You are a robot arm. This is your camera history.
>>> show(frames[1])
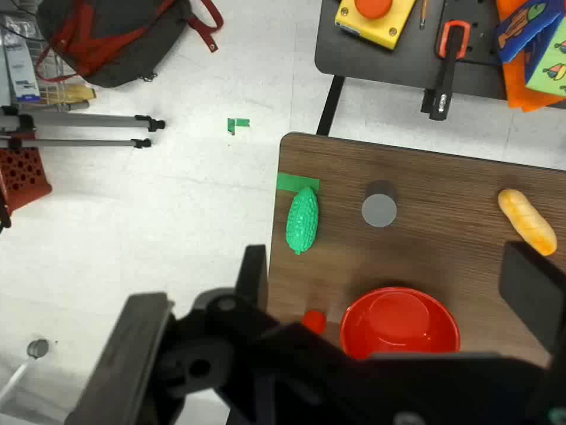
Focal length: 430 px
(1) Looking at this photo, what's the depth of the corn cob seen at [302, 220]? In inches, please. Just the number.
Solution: 22.0
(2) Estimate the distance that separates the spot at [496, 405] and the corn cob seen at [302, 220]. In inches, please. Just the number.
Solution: 18.9
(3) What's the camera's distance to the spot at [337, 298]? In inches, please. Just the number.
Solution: 25.8
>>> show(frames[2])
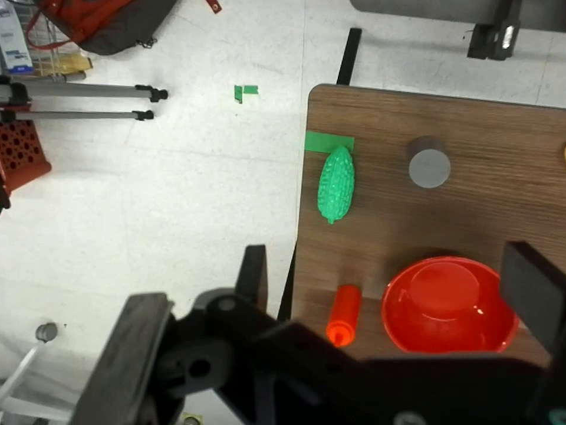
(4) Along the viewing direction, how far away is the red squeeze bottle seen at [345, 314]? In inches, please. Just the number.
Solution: 21.5
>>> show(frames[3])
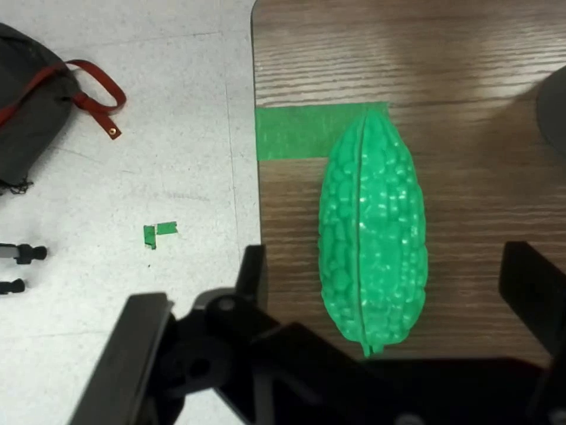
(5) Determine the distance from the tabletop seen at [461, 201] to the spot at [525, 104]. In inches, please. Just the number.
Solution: 2.1
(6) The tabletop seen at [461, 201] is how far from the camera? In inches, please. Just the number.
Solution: 7.7
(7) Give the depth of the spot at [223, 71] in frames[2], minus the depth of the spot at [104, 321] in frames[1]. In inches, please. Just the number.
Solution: -21.6
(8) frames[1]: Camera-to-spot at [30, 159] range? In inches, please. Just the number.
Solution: 62.9
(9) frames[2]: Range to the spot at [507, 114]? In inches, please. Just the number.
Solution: 18.4
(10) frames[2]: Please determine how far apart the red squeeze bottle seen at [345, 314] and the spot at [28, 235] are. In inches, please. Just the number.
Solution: 63.6
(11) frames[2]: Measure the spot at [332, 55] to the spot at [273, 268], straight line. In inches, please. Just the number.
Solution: 28.6
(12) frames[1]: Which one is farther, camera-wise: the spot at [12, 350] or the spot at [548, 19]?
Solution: spot at [12, 350]
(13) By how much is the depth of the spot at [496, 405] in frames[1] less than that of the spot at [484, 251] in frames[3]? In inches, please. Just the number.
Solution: 4.5
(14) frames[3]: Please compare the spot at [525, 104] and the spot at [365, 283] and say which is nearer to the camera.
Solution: spot at [365, 283]
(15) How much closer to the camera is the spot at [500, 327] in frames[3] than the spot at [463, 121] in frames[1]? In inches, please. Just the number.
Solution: 38.4
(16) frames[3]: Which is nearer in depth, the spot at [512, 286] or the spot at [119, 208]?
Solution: spot at [512, 286]
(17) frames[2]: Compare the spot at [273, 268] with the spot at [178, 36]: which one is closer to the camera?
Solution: spot at [178, 36]
